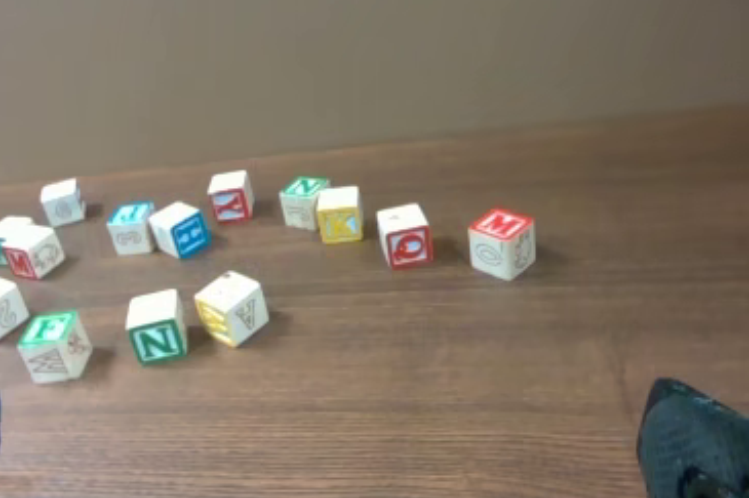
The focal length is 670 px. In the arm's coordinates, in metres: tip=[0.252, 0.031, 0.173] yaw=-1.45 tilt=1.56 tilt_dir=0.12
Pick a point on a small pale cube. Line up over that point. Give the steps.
Small pale cube: pixel (154, 314)
Where the gripper would land: below the image
Error right in the image ≈ -0.126 m
Error up in the image ≈ 0.245 m
Image right, in the arm's axes = (cos(yaw), sin(yaw)) = (cos(-1.45), sin(-1.45)) = (0.121, -0.993)
Image up, in the arm's axes = (-sin(yaw), cos(yaw)) = (0.993, 0.121)
Move = error right * image right + error up * image up = -0.126 * (0.121, -0.993) + 0.245 * (0.993, 0.121) = (0.228, 0.155) m
New position = tip + move = (0.252, 0.031) + (0.228, 0.155) = (0.480, 0.186) m
Length of the move = sqrt(0.228^2 + 0.155^2) = 0.276 m
Lined up to begin with (within 0.02 m)? 0.276 >= 0.02, so no
